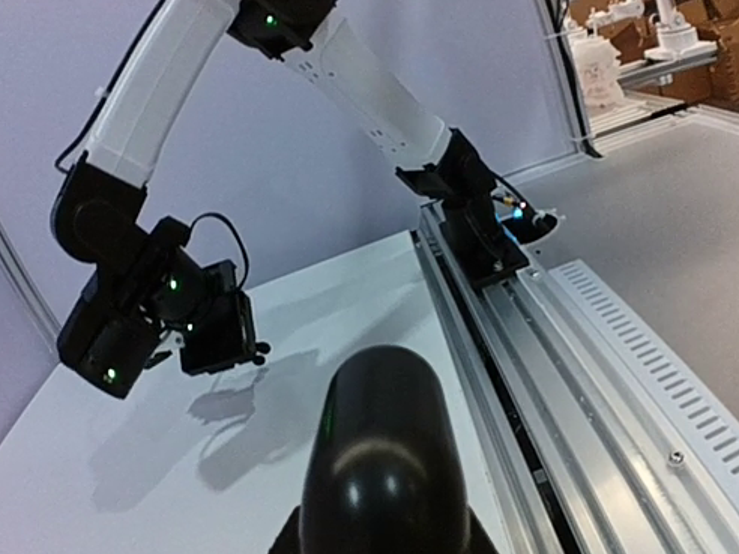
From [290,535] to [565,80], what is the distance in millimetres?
815

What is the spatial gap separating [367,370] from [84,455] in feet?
1.941

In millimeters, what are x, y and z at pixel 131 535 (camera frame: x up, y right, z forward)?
(-232, -214, 385)

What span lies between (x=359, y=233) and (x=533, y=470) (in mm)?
556

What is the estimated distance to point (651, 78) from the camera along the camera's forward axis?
106.4 centimetres

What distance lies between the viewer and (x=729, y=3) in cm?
289.6

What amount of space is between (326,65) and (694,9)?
407.4cm

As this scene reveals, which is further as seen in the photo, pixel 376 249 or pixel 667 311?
pixel 376 249

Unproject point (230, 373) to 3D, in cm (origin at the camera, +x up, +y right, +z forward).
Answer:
(-11.4, -16.4, 58.3)

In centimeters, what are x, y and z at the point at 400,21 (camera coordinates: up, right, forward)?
(38.1, 4.5, 69.8)

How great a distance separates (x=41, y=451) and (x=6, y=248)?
1.448ft

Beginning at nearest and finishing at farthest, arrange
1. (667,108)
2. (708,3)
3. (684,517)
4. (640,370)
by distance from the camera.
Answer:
1. (684,517)
2. (640,370)
3. (667,108)
4. (708,3)

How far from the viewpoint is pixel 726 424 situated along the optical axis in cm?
26.8

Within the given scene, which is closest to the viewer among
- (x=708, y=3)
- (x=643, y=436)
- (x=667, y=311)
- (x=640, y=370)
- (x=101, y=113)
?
(x=643, y=436)

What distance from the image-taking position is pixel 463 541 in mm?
64

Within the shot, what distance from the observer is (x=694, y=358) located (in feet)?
1.079

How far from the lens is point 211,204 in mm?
792

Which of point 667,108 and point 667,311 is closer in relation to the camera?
point 667,311

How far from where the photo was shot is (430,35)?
70.8 cm

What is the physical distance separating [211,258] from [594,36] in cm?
88.6

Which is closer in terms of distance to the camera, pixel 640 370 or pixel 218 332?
pixel 640 370

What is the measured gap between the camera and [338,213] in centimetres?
80.5

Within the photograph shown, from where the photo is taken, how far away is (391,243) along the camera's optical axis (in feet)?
2.460
